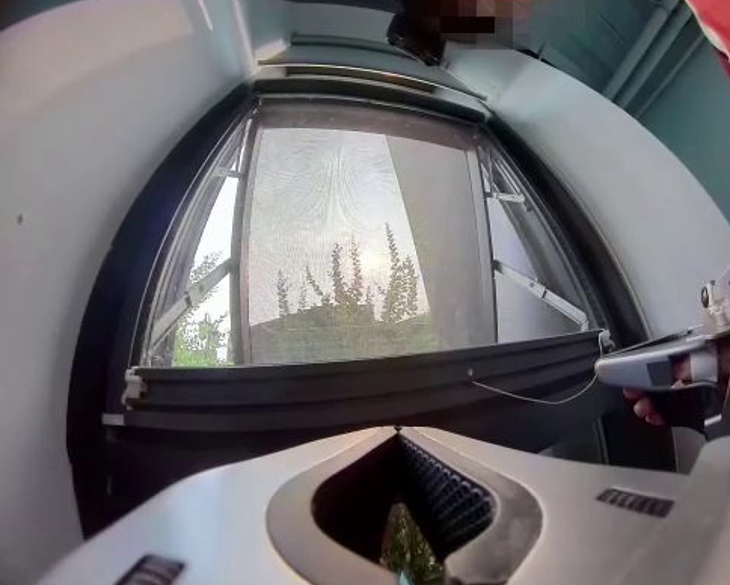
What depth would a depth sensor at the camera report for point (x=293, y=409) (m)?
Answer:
Roughly 0.173 m
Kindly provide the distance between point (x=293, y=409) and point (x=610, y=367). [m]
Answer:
Roughly 0.266 m
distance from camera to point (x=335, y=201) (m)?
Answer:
Roughly 0.593 m
